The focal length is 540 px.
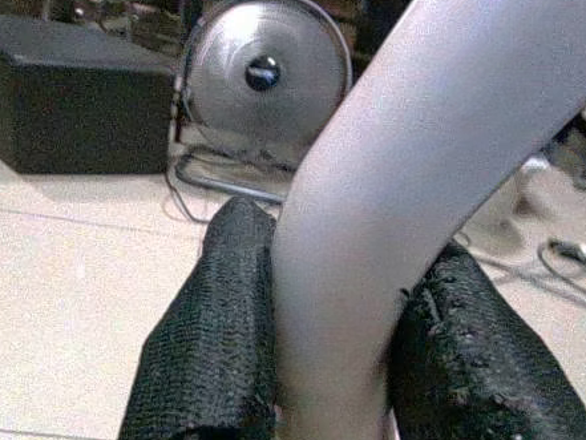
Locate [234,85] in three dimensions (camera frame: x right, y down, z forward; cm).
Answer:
(-14.2, -32.5, 128.5)

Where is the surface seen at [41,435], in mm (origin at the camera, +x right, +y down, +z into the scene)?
(-347, 296, 748)

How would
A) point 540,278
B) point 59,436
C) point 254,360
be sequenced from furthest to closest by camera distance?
point 540,278
point 59,436
point 254,360

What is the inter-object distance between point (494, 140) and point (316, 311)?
0.031 m

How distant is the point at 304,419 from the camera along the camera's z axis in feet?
0.264

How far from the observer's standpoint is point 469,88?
2.38 inches

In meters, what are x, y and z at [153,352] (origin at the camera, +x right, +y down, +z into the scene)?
(-0.016, 0.015, 0.061)

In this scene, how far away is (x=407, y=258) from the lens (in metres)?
0.067

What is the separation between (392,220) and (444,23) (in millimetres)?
24

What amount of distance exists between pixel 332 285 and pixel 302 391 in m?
0.019

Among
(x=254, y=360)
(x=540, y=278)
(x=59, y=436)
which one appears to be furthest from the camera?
(x=540, y=278)

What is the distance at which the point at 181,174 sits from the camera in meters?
1.369

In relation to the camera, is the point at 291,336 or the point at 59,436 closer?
the point at 291,336

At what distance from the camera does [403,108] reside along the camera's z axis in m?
0.063

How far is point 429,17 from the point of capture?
0.204ft

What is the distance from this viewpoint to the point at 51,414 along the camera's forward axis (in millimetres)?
774

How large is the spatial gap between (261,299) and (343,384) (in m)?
0.018

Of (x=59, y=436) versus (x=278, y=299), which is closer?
(x=278, y=299)

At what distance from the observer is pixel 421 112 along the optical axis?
62 mm

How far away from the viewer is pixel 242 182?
1.411m

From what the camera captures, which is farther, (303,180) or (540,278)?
(540,278)
